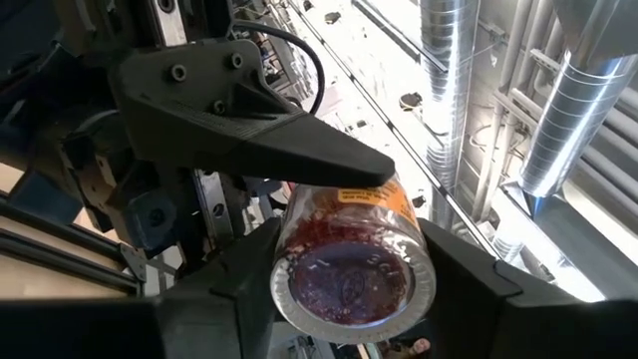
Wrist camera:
Estimate depth: the point at (573, 251).
Answer:
About 2.44 m from the camera.
Report the depth value at the point at (350, 118).
Answer:
Its depth is about 4.80 m.
Give the depth of the point at (364, 124) relative to the camera.
Answer:
The depth is 4.70 m.
What's the camera depth reading for the point at (324, 326)?
Answer:
Maybe 0.08 m.
Give the depth of the point at (570, 20) relative to the camera.
Answer:
Approximately 1.66 m.
What distance separates the point at (364, 124) from the point at (393, 134)?
Answer:
Estimated: 0.50 m.
Is the point at (393, 134) at a shallower depth than the point at (265, 132)?
Answer:
No.
